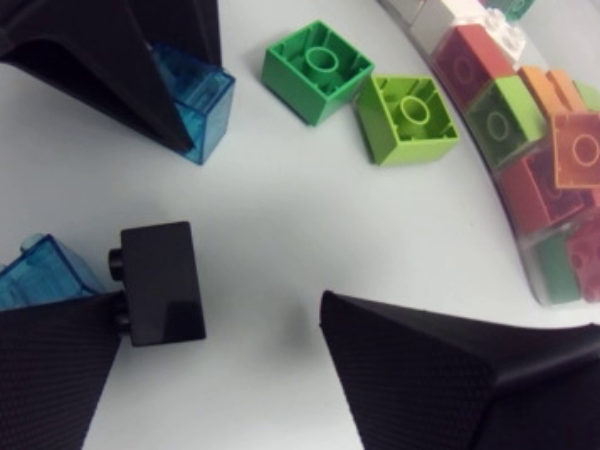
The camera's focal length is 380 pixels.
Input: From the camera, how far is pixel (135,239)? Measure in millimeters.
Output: Its depth is about 93 mm.
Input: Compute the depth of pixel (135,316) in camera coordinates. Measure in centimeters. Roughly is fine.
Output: It's roughly 9 cm from the lens.
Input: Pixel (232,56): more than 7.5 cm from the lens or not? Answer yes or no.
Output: yes
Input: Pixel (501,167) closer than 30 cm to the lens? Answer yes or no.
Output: yes
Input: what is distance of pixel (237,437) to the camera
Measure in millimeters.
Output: Estimated at 112 mm.
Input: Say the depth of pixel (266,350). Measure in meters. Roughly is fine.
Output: Depth: 0.12 m.
